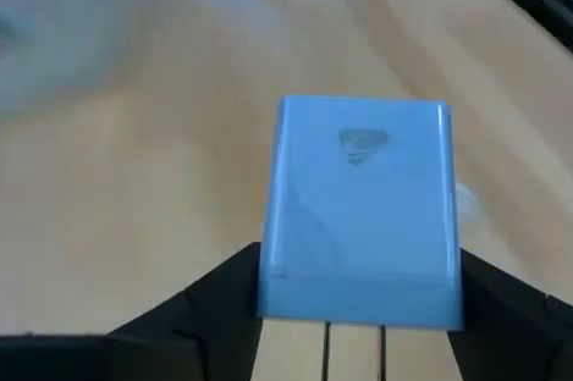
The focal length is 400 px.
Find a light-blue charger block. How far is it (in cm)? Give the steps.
Pixel: (361, 200)
Edge pixels: (359, 322), (368, 98)
Span in the image = √((368 − 359)² + (322 − 98)²) = 224 px
Real span ≈ 5.3 cm
Depth = focal length × real span / span in the image = 400 × 5.3 / 224 = 9.5 cm
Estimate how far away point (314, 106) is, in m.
0.099
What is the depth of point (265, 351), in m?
0.178
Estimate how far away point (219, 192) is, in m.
0.230
